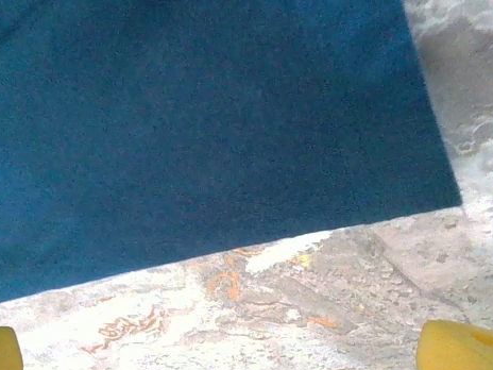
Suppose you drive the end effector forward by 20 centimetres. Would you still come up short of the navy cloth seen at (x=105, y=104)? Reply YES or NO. NO.
